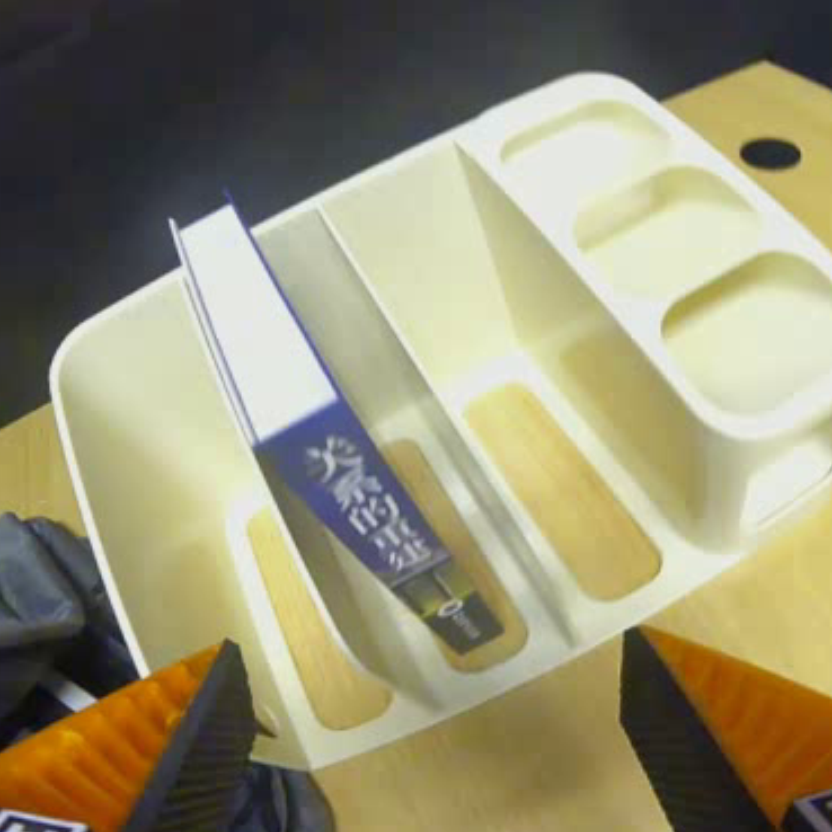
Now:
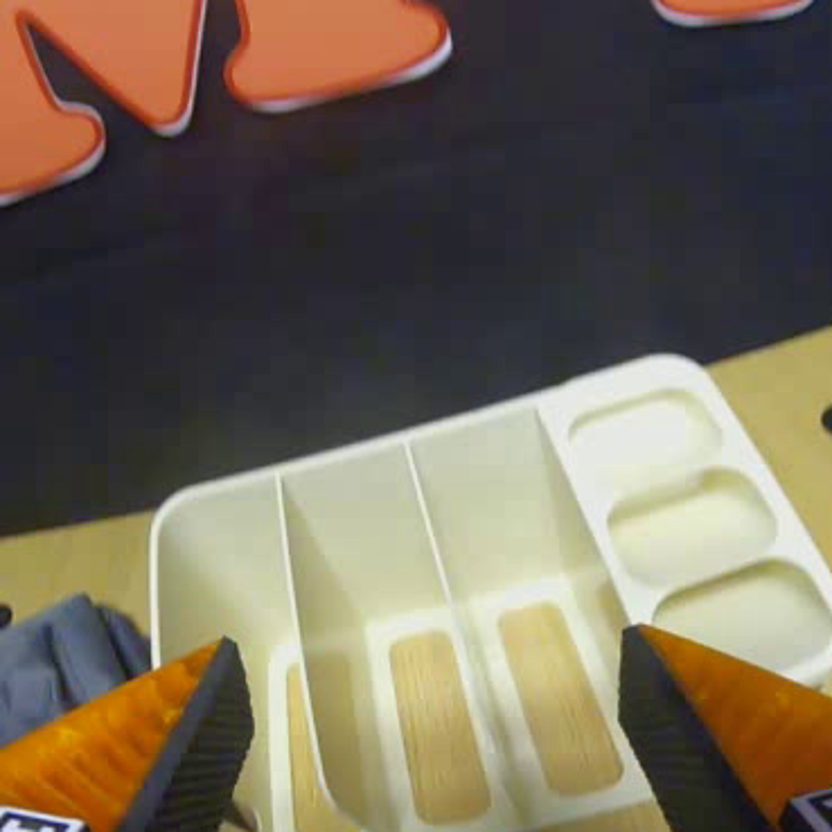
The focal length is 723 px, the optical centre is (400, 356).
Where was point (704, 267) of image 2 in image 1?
[585, 24]
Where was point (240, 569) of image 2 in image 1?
[164, 411]
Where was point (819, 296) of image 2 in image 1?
[706, 42]
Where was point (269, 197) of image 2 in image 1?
[111, 4]
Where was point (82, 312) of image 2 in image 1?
out of view
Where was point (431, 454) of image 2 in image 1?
[355, 226]
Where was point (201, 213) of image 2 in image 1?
[40, 36]
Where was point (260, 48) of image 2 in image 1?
out of view
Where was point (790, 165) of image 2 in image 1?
out of view
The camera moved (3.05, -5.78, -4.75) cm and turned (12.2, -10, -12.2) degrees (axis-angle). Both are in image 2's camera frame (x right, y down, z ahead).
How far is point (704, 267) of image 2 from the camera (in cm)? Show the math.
Same point in image 1: (585, 24)
Lens distortion: too large to triangulate
Depth by eye ≈ 56.5 cm
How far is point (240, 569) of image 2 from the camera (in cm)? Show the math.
Same point in image 1: (164, 411)
Lens distortion: too large to triangulate
Depth by eye ≈ 44.4 cm
